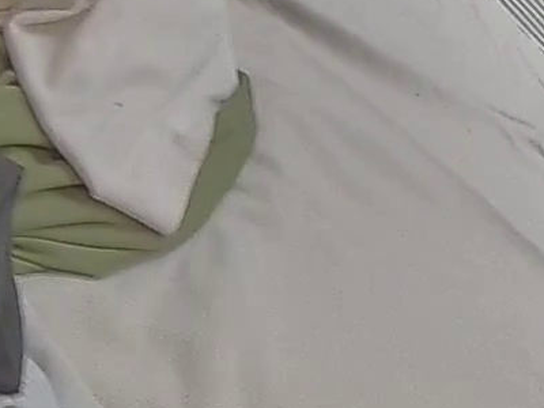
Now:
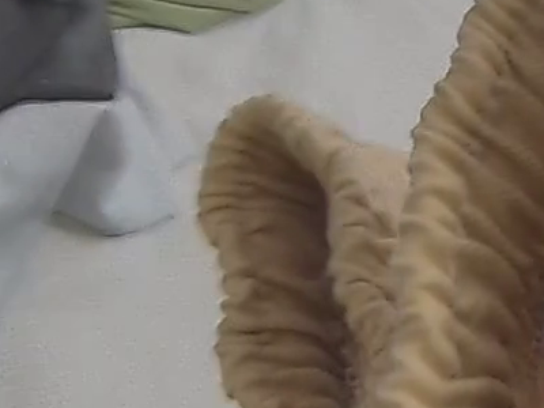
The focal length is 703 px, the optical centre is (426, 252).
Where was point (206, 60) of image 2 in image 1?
[114, 309]
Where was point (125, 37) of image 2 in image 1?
[31, 287]
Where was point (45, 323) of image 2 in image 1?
out of view
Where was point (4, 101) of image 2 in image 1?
out of view
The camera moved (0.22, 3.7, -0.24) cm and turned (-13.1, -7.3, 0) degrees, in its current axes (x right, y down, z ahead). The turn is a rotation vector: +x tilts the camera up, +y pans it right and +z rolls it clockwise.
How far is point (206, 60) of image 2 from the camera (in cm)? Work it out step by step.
In image 1: (114, 309)
Lens distortion: too large to triangulate
Depth by eye ≈ 25.8 cm
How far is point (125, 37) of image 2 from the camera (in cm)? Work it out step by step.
In image 1: (31, 287)
Lens distortion: too large to triangulate
Depth by eye ≈ 23.5 cm
